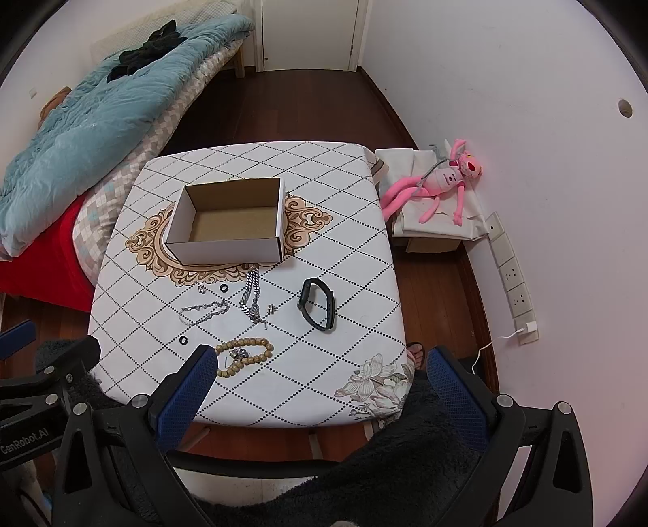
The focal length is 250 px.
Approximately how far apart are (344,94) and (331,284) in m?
1.771

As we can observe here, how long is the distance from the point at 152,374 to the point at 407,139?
58.74 inches

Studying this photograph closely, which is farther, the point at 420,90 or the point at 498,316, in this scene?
the point at 420,90

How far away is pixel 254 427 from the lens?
29.5 centimetres

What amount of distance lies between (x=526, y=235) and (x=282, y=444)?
3.141 ft

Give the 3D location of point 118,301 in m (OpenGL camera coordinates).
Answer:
(-0.365, -0.047, -0.337)

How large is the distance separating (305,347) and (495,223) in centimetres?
74.2

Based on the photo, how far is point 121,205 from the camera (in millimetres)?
456

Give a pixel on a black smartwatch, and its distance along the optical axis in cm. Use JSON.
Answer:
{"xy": [317, 304], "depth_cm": 36.8}

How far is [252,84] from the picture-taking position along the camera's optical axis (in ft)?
5.011

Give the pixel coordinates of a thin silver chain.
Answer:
[204,310]

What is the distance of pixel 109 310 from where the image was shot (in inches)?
12.89

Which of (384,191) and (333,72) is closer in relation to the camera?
(384,191)

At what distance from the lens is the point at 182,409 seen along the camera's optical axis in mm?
72

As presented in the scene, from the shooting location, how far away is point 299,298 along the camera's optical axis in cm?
37.0

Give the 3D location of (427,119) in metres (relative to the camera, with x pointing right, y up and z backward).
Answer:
(0.509, 0.757, -0.963)

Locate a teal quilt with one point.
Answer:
[81, 125]

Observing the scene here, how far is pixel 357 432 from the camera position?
26.01 inches

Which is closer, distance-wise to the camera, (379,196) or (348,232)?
(348,232)

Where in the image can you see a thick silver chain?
(251, 294)

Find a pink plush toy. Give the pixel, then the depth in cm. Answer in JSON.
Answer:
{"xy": [438, 182], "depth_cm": 78.0}

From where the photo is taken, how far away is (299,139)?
1209 millimetres

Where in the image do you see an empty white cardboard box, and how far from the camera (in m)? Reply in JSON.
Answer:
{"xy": [227, 245], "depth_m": 0.335}
